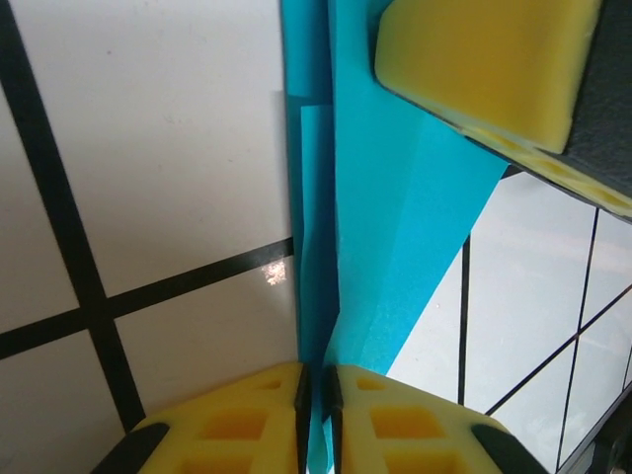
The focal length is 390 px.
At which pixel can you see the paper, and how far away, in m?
(395,248), 0.097 m

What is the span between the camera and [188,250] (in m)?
0.07

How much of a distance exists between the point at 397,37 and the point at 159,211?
0.176 feet

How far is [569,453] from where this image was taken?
24.3 centimetres

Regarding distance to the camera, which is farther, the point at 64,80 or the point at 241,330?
the point at 241,330

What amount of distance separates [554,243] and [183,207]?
0.497 feet

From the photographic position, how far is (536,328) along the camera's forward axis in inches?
6.60

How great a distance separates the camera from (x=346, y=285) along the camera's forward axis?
0.299 ft

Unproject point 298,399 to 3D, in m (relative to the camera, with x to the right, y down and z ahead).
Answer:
(-0.003, 0.030, 0.074)

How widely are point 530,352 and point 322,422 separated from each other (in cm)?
12.1

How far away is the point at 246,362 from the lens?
3.27 inches

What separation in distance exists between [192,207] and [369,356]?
0.06 meters

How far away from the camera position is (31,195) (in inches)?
2.15

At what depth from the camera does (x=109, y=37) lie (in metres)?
0.06

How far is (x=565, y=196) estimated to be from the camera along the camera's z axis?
0.506 feet

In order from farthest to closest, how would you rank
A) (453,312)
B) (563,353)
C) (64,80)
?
(563,353), (453,312), (64,80)

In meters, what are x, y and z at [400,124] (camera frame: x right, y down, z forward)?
(0.019, -0.026, 0.088)

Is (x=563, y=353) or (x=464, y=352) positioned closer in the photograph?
(x=464, y=352)
